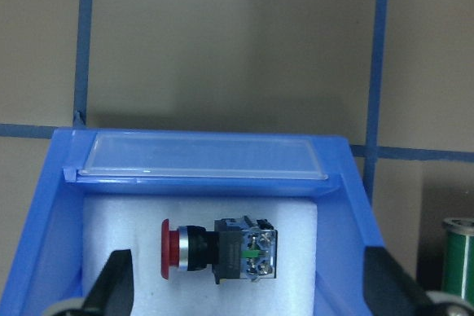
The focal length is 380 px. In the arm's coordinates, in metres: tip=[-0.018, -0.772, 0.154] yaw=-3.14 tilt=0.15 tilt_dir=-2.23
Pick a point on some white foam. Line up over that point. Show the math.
White foam: pixel (120, 221)
Going straight down, the gripper lands at: (219, 201)
Offset right in the picture ~ -0.072 m
Offset up in the picture ~ -0.011 m
Picture right, in the arm's axes = (cos(yaw), sin(yaw)) = (cos(-3.14), sin(-3.14)) = (-1.000, -0.002)
Picture up, in the arm's axes = (-sin(yaw), cos(yaw)) = (0.002, -1.000)
Move = offset right * picture right + offset up * picture up = -0.072 * (-1.000, -0.002) + (-0.011) * (0.002, -1.000) = (0.072, 0.011) m
New position = tip + move = (-0.018, -0.772) + (0.072, 0.011) = (0.054, -0.761) m
Distance to move = sqrt(0.072**2 + 0.011**2) = 0.073 m
Lined up to begin with (within 0.02 m)? 0.073 >= 0.02, so no
